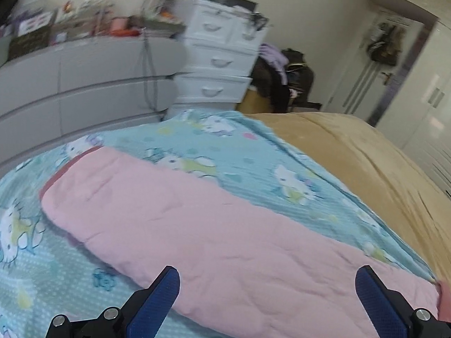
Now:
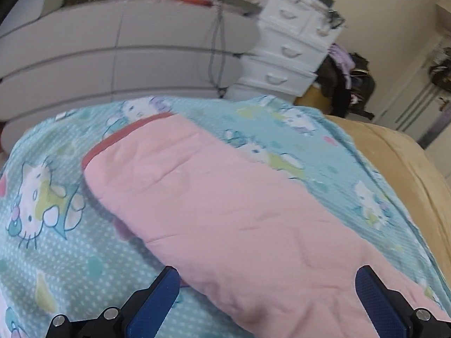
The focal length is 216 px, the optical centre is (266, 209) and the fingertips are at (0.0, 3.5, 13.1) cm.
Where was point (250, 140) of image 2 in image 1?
[167, 153]
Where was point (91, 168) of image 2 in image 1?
[45, 199]
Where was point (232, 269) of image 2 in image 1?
[149, 253]
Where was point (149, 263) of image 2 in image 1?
[91, 261]
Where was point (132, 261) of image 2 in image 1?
[79, 261]
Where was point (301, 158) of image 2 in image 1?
[215, 158]
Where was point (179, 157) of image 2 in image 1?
[104, 178]
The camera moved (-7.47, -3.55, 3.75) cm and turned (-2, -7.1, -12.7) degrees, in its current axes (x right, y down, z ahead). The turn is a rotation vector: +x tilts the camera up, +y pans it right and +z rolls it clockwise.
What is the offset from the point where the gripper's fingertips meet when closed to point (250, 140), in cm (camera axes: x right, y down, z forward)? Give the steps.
Same point in image 1: (167, 153)
Lens distortion: too large to triangulate
Estimated depth ≈ 30.4 cm
Right of the camera ≈ -2.4 cm
Down from the camera ≈ -10.1 cm
From the fingertips = (right, down, depth) - fingertips = (-2.4, -10.1, 30.4) - (0.0, 3.5, 13.1) = (-2.4, -13.6, 17.3) cm
Would closing now pinch that exact spot? no
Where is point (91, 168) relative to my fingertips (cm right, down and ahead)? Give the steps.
Same point in image 1: (45, 199)
Lens distortion: too large to triangulate
Estimated depth ≈ 14.2 cm
Right of the camera ≈ -15.4 cm
Down from the camera ≈ -3.6 cm
From the fingertips = (right, down, depth) - fingertips = (-15.4, -3.6, 14.2) - (0.0, 3.5, 13.1) = (-15.4, -7.1, 1.1) cm
Would closing now pinch that exact spot? no
